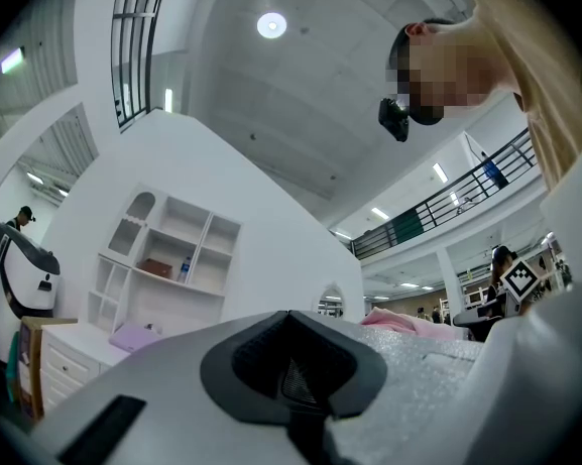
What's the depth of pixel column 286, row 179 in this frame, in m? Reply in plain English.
About 5.87m from the camera.
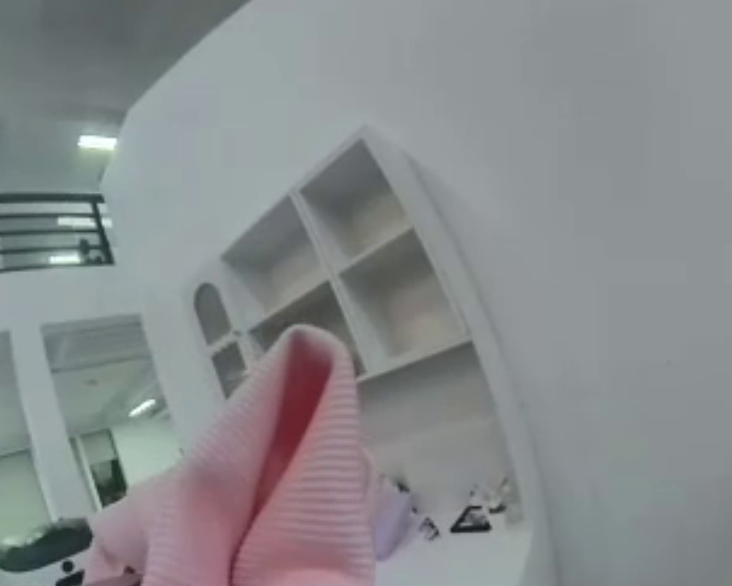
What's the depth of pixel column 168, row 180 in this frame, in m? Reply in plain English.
About 2.17m from the camera.
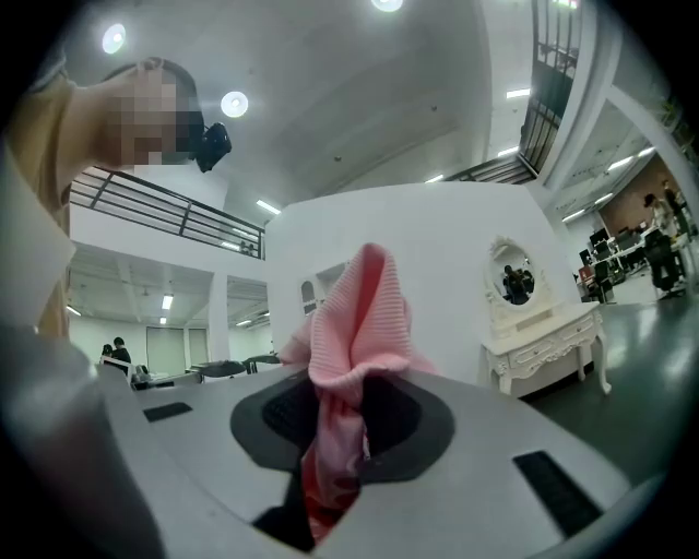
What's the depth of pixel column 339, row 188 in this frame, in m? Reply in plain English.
About 5.55m from the camera.
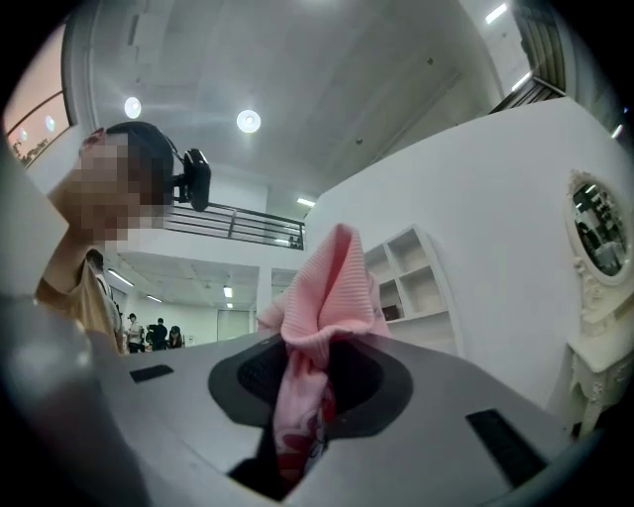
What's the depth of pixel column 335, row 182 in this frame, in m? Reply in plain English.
About 5.41m from the camera.
